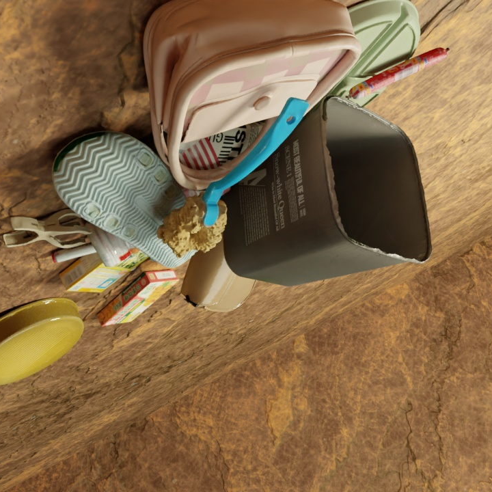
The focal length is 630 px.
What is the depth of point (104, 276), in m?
0.921
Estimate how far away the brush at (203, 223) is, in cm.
66.6
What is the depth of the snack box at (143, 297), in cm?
116.1
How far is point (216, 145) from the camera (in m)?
0.708
